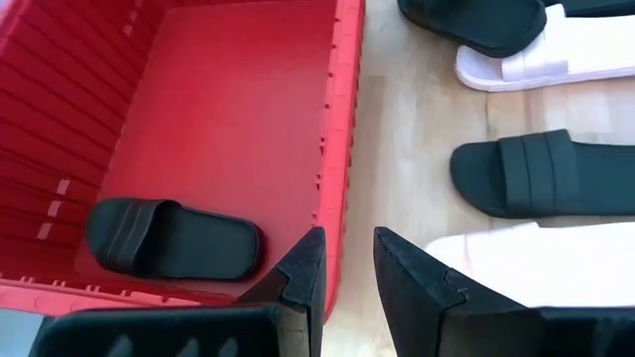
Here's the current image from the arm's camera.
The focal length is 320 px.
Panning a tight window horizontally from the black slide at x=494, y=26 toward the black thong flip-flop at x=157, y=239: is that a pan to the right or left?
left

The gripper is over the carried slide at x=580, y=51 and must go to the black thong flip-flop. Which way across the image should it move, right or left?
left

